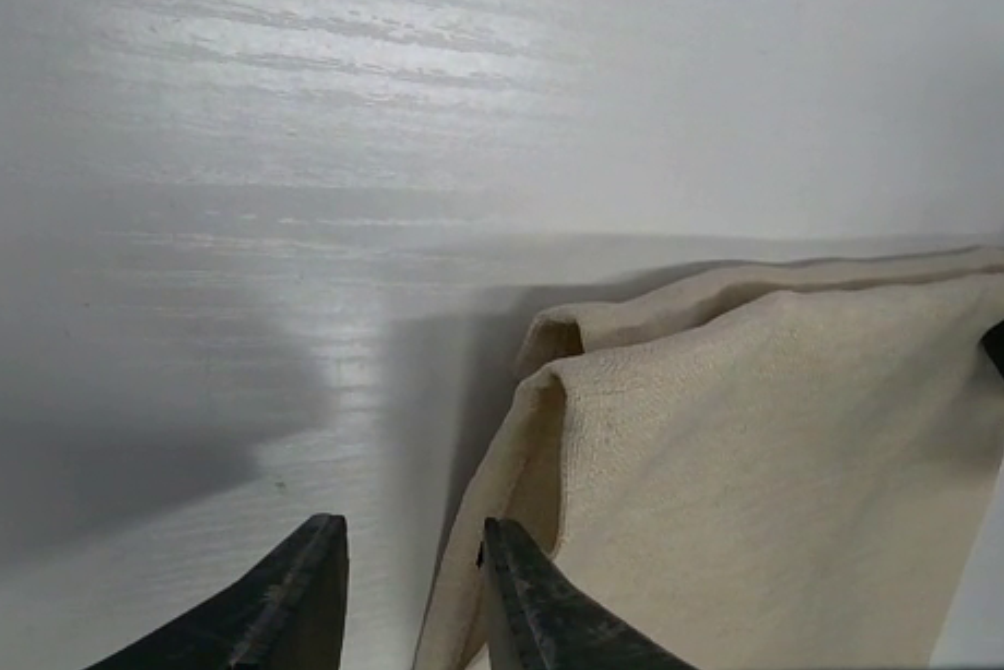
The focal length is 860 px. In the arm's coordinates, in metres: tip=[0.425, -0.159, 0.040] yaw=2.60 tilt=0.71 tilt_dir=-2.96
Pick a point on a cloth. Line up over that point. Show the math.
Cloth: pixel (754, 452)
Where the gripper would land: (345, 472)
Error right in the picture ≈ 0.126 m
Error up in the picture ≈ -0.029 m (measured parallel to the ground, though from here the point appears above the landing spot)
Picture right, in the arm's axes = (cos(yaw), sin(yaw)) = (cos(2.60), sin(2.60)) = (-0.857, 0.516)
Picture up, in the arm's axes = (-sin(yaw), cos(yaw)) = (-0.516, -0.857)
Move = error right * picture right + error up * picture up = 0.126 * (-0.857, 0.516) + (-0.029) * (-0.516, -0.857) = (-0.093, 0.090) m
Goal = tip + move = (0.425, -0.159) + (-0.093, 0.090) = (0.332, -0.069) m
Distance to move = sqrt((-0.093)^2 + 0.090^2) = 0.129 m
Lined up to begin with (within 0.02 m)? 0.129 >= 0.02, so no
